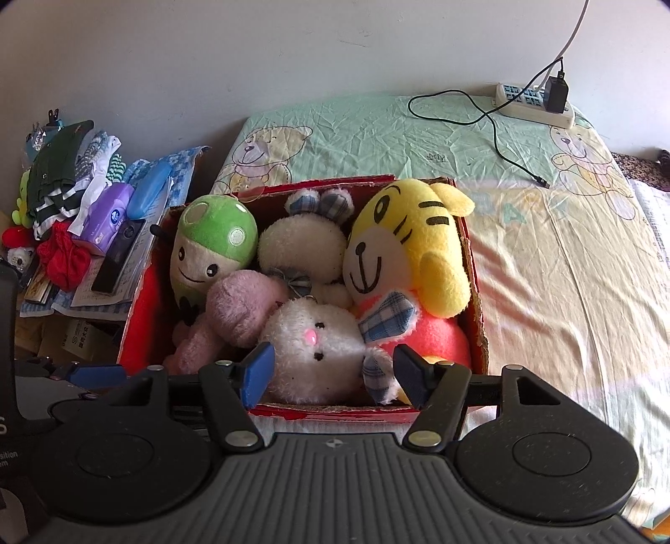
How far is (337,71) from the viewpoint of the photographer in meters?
0.53

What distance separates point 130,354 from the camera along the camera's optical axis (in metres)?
0.23

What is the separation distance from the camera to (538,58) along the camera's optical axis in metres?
0.42

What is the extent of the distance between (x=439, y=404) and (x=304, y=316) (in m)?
0.14

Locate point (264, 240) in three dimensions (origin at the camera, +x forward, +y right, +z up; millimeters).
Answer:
(260, -60, 26)

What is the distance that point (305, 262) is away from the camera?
25.1cm

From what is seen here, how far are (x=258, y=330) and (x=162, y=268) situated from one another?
5.97 inches

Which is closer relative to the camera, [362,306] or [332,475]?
[332,475]

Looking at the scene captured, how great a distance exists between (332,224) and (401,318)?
0.400 feet

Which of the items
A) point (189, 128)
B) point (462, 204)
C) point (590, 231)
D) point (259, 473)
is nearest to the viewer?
point (259, 473)

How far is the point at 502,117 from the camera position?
1.573 ft

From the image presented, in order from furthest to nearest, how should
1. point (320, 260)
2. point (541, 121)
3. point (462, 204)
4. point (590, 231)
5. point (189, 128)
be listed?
point (189, 128), point (541, 121), point (590, 231), point (320, 260), point (462, 204)

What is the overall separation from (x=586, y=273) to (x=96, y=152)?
3.062ft

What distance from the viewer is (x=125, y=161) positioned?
2.373 feet

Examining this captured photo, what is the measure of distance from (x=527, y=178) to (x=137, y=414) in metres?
0.51

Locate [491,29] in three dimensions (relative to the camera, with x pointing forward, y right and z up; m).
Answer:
(0.398, 0.291, 0.453)

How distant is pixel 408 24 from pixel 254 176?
40.2cm

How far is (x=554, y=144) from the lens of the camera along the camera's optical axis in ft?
1.39

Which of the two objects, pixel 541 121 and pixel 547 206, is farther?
pixel 541 121

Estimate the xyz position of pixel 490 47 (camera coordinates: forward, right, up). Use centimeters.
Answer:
(43.1, 29.9, 43.2)

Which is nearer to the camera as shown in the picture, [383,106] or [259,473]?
[259,473]

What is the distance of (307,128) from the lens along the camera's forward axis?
21.38 inches

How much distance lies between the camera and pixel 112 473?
0.121ft
